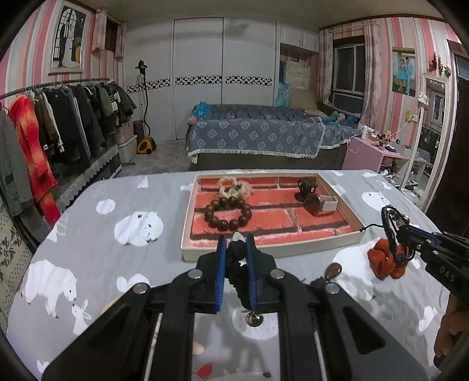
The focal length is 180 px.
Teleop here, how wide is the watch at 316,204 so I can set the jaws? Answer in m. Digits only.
0.04
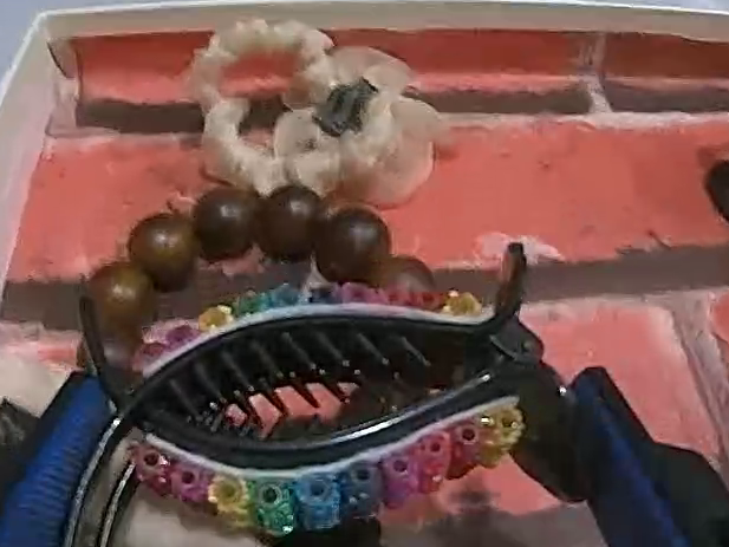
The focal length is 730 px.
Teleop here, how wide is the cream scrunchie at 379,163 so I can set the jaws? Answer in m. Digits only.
0.08
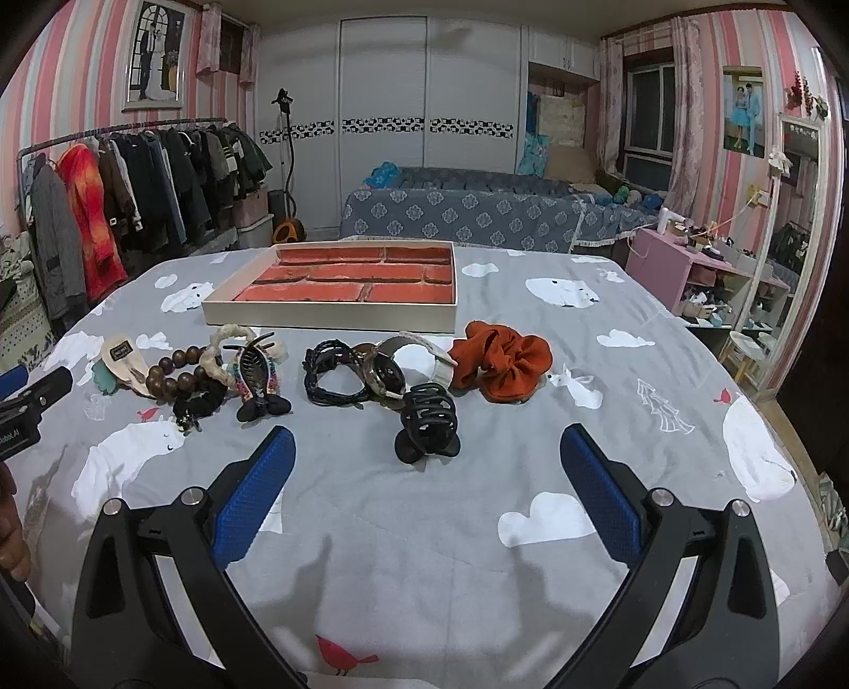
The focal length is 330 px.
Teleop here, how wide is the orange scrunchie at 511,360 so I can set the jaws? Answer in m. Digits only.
0.08
